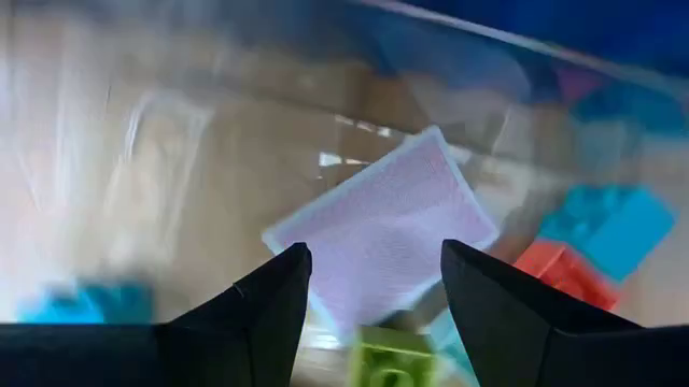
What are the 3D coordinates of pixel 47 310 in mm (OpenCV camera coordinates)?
(-139, 53, 160)

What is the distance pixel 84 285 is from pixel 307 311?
104 mm

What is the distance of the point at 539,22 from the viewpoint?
16.0 cm

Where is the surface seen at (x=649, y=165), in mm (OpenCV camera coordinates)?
(141, -15, 161)

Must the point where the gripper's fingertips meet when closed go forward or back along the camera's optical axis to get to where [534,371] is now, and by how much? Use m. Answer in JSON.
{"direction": "back", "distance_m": 0.047}

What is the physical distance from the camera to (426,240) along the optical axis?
161mm

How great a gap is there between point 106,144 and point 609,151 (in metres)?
0.23

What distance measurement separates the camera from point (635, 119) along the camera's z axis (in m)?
0.16

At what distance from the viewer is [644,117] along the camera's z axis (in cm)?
16.1

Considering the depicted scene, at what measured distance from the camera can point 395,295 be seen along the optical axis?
0.16 metres

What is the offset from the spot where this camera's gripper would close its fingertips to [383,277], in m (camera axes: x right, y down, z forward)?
(0.007, 0.019, 0.052)

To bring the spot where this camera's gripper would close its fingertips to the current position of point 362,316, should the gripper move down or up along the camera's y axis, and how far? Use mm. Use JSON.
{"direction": "down", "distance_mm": 37}

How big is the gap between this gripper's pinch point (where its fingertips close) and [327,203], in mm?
56

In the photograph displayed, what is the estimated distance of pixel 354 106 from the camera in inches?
6.27

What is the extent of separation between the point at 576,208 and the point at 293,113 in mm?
135

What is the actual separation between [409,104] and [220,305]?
0.12 m

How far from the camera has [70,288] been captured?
0.16 meters

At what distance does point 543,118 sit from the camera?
160 millimetres

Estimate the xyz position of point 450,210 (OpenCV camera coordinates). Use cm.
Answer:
(4.8, 0.6, 16.0)

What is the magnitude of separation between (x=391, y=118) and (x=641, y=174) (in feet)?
0.39

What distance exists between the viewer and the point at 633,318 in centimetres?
16.2

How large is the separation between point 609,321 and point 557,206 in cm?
11.8
